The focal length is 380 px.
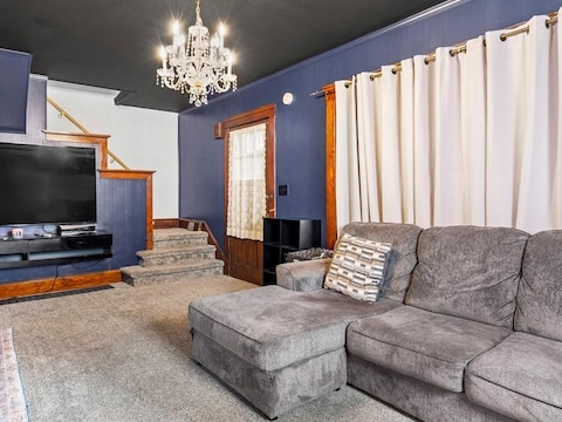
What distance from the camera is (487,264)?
230 cm

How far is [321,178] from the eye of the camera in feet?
13.3

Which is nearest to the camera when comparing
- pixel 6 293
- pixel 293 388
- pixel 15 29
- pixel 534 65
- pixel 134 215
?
pixel 293 388

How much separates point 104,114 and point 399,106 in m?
4.62

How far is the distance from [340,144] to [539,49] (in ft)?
5.28

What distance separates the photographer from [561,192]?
237 cm

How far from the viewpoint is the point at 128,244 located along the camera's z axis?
492 centimetres

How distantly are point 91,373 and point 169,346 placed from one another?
581mm

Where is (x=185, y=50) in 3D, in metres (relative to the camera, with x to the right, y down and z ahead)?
(-0.65, -1.08, 2.51)

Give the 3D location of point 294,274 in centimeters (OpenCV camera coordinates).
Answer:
(9, 45, 274)

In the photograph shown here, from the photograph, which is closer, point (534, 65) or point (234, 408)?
point (234, 408)

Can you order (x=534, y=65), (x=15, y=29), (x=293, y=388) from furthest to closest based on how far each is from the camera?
(x=15, y=29) → (x=534, y=65) → (x=293, y=388)

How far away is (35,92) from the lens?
4230 mm

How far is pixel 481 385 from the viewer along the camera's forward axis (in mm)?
1648

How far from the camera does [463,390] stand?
1.74 meters

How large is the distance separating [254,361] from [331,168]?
2348 millimetres

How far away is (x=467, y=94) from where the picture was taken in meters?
2.73

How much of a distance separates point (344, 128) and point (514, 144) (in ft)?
4.62

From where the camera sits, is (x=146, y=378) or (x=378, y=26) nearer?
(x=146, y=378)

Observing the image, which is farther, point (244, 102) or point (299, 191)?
point (244, 102)

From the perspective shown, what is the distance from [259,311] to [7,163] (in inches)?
143

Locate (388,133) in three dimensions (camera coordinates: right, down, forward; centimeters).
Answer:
(88, -65, 324)

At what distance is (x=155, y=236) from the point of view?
5.23 m
